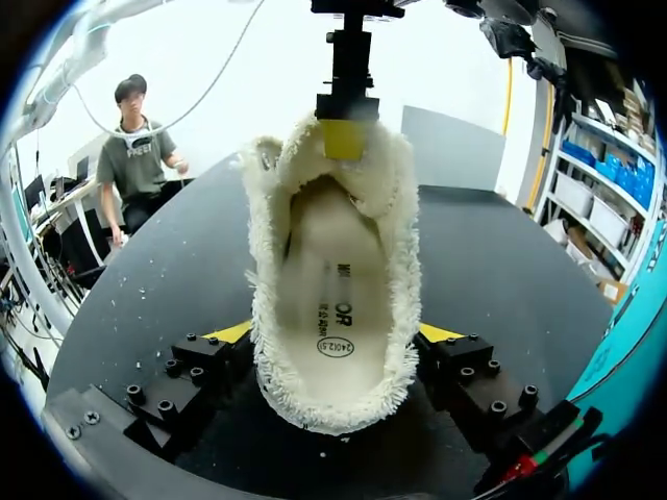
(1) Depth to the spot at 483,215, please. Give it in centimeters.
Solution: 29.1 centimeters
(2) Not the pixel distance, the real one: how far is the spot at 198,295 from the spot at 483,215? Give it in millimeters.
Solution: 381 millimeters
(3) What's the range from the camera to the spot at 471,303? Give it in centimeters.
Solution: 14.7 centimeters
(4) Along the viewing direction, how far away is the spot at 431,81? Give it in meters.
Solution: 1.214 meters
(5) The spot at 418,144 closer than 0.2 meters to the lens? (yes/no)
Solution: no
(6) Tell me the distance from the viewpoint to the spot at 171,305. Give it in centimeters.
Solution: 13.0 centimeters
